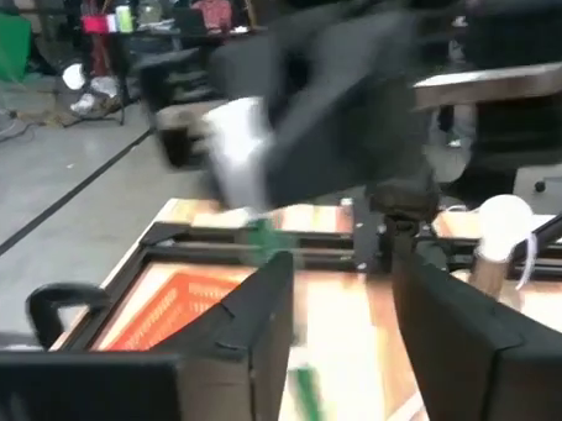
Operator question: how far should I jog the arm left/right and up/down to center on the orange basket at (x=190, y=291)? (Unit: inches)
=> Left: 6.1 inches and down: 8.3 inches.
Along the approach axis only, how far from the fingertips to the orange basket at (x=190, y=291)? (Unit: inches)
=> 12.5 inches.
